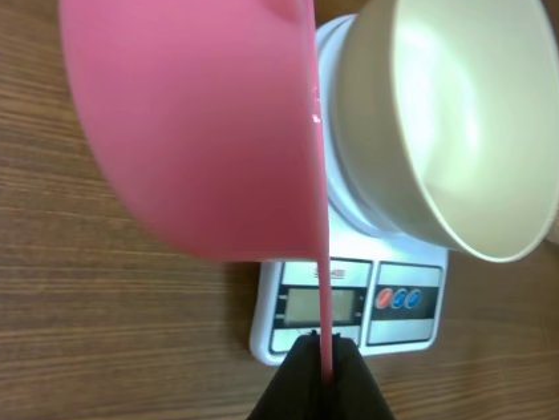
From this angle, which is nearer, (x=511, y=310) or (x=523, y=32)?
(x=523, y=32)

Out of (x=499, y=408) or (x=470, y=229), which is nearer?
(x=470, y=229)

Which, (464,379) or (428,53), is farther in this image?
(464,379)

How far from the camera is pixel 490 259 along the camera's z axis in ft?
0.643

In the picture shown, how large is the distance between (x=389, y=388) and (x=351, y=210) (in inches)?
5.78

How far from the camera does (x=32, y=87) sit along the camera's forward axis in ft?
0.639

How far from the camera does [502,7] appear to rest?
23.9 cm

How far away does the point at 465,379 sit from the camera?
1.151ft

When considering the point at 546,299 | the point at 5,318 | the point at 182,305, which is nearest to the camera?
the point at 5,318

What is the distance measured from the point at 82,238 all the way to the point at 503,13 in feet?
0.852

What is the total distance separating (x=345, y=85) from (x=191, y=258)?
4.58 inches

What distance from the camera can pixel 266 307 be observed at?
231mm

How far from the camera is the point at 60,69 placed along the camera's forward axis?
201mm

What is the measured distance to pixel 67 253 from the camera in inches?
7.84

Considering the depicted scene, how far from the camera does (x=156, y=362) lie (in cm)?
21.7

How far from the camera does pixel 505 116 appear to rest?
27.1 cm

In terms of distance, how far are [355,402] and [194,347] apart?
0.177 meters

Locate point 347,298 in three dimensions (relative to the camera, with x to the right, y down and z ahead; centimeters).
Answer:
(4.1, 5.3, 25.8)

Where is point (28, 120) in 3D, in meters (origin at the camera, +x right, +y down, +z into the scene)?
(-0.105, -0.038, 0.193)

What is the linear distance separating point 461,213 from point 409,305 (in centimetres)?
7.3

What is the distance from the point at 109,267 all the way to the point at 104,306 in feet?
0.057

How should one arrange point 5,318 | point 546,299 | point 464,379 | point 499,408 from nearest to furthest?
point 5,318 → point 464,379 → point 499,408 → point 546,299

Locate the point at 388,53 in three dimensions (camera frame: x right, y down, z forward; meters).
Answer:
(0.044, -0.063, 0.168)
